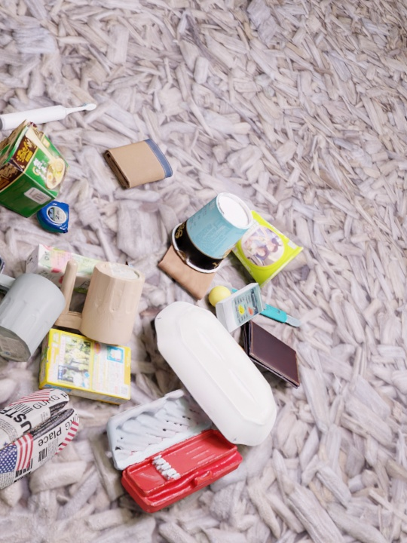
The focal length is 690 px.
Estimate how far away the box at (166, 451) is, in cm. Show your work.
Opposite edges: (131, 498), (236, 445)
Actual size across the view ≈ 17.6 cm
Size in the image = √((236 - 131)² + (498 - 445)²) = 118 px
Distance from the camera = focal length · actual size / size in the image = 690 · 17.6 / 118 = 102.9 cm
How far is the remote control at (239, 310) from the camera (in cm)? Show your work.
Opposite edges: (217, 317), (260, 289)
Actual size across the view ≈ 9.3 cm
Size in the image = √((260 - 217)² + (317 - 289)²) = 51 px
Distance from the camera = focal length · actual size / size in the image = 690 · 9.3 / 51 = 125.8 cm
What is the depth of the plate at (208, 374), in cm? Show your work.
Opposite edges: (164, 308), (267, 437)
Actual size across the view ≈ 26.7 cm
Size in the image = √((267 - 164)² + (437 - 308)²) = 165 px
Distance from the camera = focal length · actual size / size in the image = 690 · 26.7 / 165 = 111.7 cm
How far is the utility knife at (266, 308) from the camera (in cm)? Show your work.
Opposite edges: (229, 289), (301, 325)
Actual size across the view ≈ 15.1 cm
Size in the image = √((301 - 229)² + (325 - 289)²) = 80 px
Distance from the camera = focal length · actual size / size in the image = 690 · 15.1 / 80 = 130.2 cm
